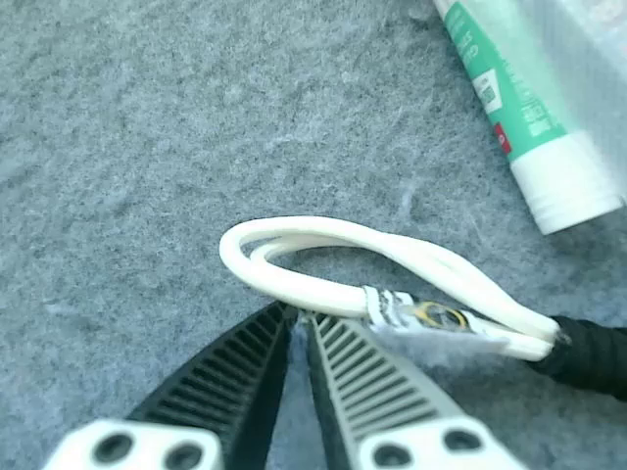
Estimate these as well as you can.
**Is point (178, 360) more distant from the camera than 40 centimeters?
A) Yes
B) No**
B)

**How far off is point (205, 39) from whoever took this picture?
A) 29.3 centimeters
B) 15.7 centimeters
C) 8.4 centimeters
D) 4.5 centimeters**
B)

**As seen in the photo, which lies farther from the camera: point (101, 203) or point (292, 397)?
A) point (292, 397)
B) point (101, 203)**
B)

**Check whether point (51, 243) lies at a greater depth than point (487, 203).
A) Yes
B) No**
A)

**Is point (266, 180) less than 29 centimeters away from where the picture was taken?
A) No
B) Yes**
B)

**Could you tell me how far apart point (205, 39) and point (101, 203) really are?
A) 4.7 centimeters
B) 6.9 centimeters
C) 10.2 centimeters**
B)

